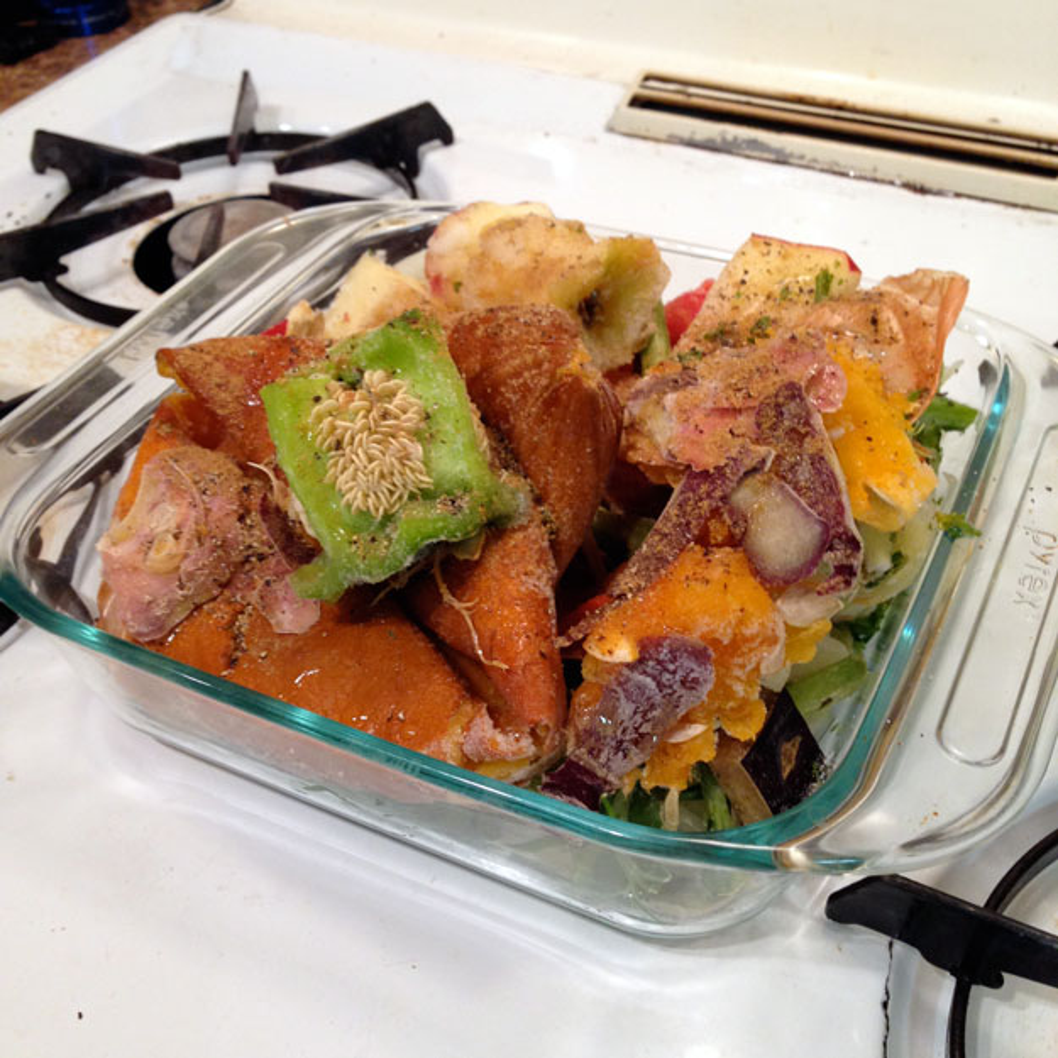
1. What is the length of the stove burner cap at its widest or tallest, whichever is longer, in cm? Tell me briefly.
Tip to tip, the stove burner cap measures about 5.4 cm.
